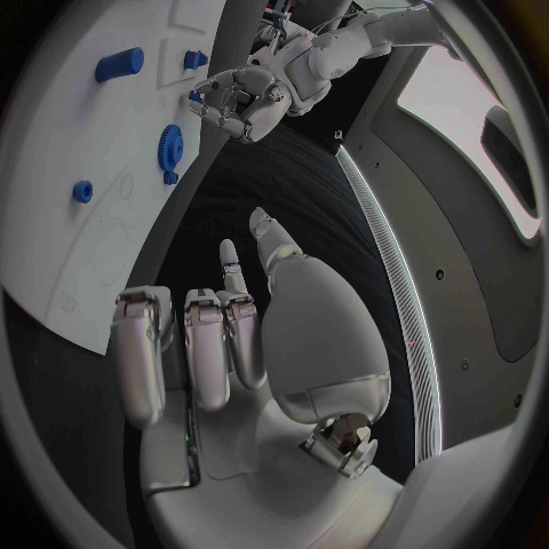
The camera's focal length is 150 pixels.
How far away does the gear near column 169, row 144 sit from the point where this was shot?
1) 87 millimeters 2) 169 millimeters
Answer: 2) 169 millimeters
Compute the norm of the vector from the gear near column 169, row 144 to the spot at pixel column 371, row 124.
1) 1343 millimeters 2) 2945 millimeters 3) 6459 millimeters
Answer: 2) 2945 millimeters
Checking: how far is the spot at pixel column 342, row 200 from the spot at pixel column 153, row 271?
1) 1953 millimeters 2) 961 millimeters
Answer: 1) 1953 millimeters
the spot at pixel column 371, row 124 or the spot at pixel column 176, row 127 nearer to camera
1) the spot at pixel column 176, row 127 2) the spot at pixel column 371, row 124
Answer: 1) the spot at pixel column 176, row 127
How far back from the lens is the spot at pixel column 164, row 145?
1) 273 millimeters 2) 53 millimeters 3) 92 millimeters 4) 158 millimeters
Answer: 4) 158 millimeters
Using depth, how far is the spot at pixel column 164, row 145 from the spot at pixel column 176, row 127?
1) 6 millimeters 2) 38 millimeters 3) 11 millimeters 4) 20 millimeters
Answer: 2) 38 millimeters
